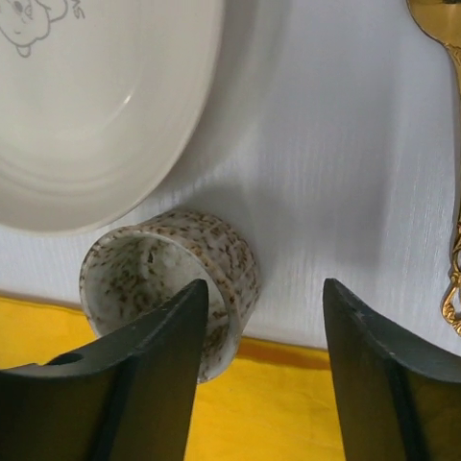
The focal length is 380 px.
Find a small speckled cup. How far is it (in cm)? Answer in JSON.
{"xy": [137, 264], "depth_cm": 18.4}
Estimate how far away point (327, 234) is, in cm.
15.6
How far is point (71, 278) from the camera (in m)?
0.206
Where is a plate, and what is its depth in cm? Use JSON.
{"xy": [86, 90], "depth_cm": 16.3}
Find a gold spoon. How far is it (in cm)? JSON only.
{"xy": [456, 23], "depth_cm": 11.6}
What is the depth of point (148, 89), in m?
0.155
